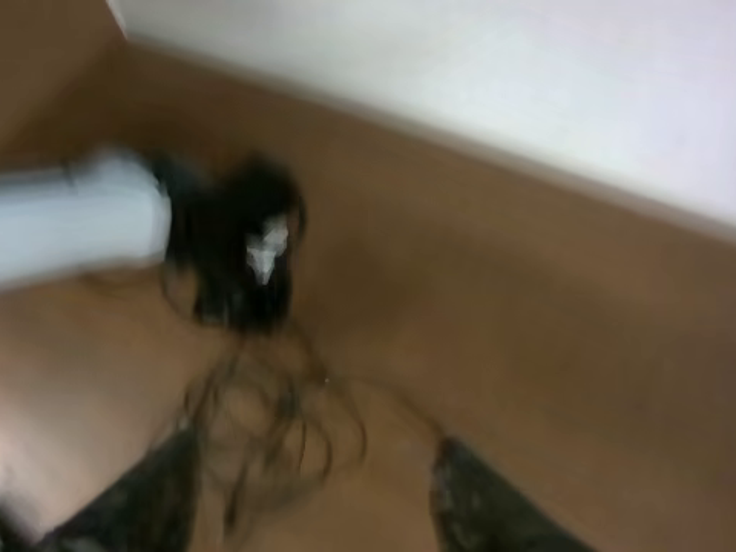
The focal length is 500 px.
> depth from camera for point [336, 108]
~30.8 inches
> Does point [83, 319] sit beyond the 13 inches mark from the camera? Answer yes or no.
Yes
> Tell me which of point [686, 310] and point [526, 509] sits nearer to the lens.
Point [526, 509]
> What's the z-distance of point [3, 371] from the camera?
~23.4 inches
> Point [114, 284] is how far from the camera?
~25.6 inches
